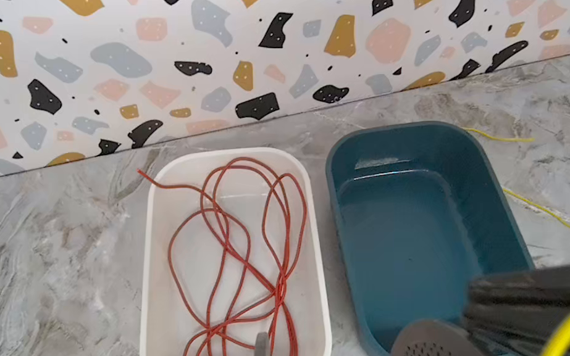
Please tell me the depth of point x=519, y=184 as seen from the camera. (in mm) Leave out the unit.
Answer:
505
How far apart, point to point, are point x=443, y=274 and point x=496, y=310 in mm? Leave out the unit.
Answer:
349
Tell me how far into the scene point x=33, y=87 sits, measured from the camera. (in mm) Leave out the unit.
Answer:
466
How far would I have to move to get from point x=519, y=184 to point x=269, y=250 in a straight line in mm? Leave out the unit.
Answer:
303
How far is point x=417, y=261 from point x=479, y=12 in mm? Leave out the unit.
Answer:
306
Point x=443, y=274 or point x=479, y=12: which one is nearer the camera?
Answer:
point x=443, y=274
